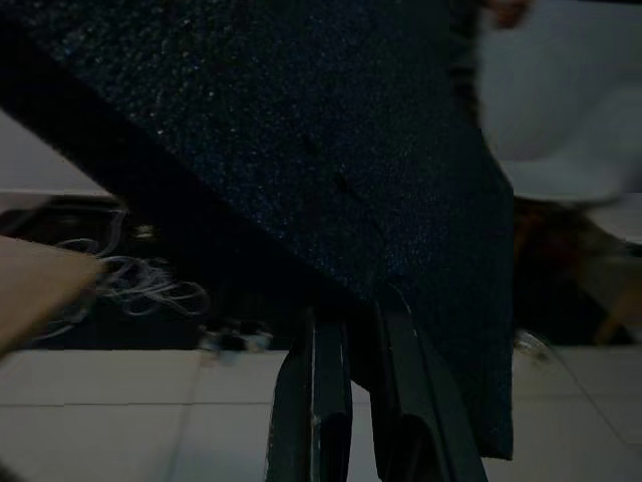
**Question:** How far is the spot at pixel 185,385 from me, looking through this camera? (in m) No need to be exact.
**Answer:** Looks like 0.97 m.

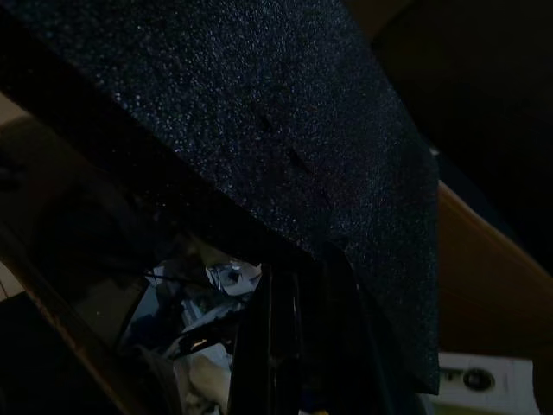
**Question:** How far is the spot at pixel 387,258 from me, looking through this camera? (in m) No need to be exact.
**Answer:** Looks like 0.15 m.

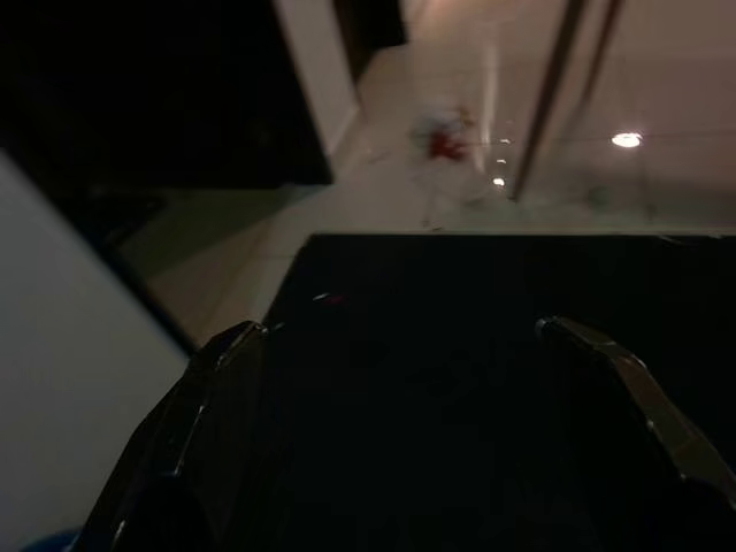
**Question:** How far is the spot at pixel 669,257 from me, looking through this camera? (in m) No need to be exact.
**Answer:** Looks like 0.96 m.

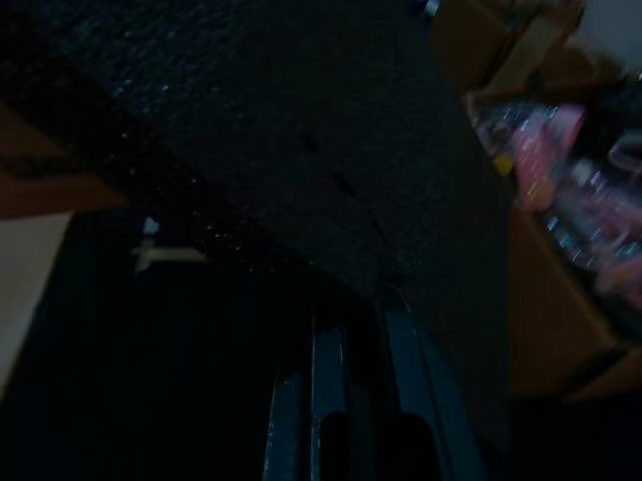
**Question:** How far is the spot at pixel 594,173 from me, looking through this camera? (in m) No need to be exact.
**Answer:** Looks like 0.62 m.

